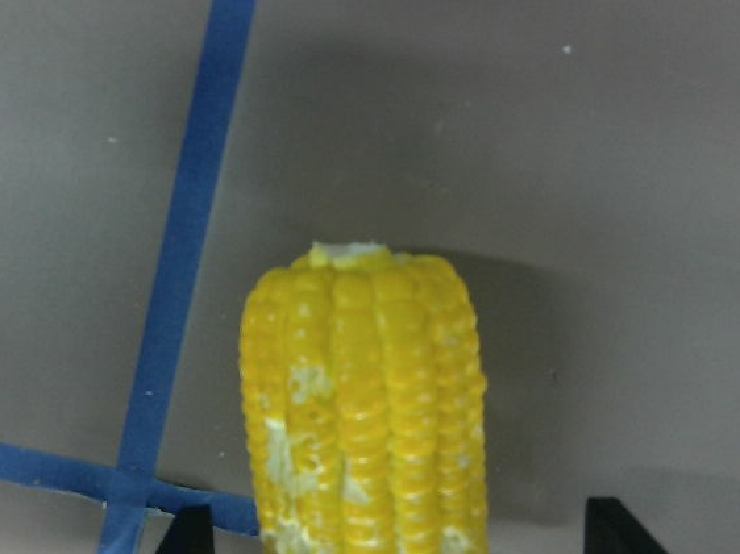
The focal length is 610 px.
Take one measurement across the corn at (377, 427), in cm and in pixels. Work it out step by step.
Actual size ≈ 4.7 cm
Edge pixels: (247, 430), (482, 425)
Size in pixels = √((482 - 247)² + (430 - 425)²) = 235 px
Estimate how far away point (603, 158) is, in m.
0.15
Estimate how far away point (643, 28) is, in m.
0.14
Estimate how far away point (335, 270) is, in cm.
11.6
